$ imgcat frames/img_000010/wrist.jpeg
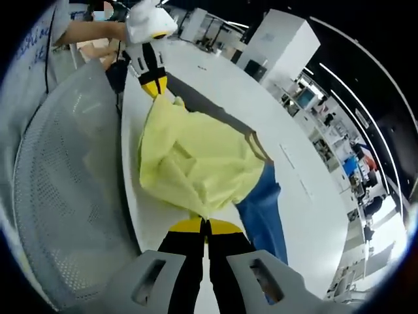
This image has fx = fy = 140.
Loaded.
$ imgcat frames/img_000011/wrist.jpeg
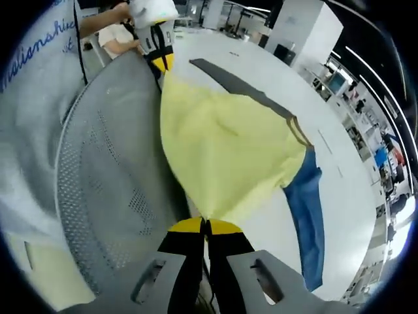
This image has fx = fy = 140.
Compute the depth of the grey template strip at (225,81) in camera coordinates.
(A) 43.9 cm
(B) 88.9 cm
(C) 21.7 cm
(A)

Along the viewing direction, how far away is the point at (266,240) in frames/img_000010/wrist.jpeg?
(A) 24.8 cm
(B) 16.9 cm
(A)

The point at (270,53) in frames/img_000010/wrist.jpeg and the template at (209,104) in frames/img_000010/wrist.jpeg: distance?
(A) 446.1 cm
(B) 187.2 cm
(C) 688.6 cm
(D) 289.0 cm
(D)

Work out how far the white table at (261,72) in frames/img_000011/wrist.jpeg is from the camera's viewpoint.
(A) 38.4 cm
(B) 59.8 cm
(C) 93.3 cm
(B)

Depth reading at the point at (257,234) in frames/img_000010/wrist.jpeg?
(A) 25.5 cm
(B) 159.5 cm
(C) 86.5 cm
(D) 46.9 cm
(A)

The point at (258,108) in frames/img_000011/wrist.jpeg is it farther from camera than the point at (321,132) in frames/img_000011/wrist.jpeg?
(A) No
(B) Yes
(A)

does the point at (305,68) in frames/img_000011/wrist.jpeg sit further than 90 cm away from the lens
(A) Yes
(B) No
(A)

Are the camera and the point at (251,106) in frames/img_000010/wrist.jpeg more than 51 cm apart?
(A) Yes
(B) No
(A)

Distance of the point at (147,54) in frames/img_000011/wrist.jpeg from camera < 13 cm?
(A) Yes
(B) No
(B)

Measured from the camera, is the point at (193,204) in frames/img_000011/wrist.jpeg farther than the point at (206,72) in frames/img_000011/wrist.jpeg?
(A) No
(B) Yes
(A)

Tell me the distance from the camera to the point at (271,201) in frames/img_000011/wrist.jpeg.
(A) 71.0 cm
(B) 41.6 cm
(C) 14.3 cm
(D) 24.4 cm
(D)

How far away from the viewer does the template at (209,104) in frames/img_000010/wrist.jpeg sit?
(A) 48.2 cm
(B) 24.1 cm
(A)

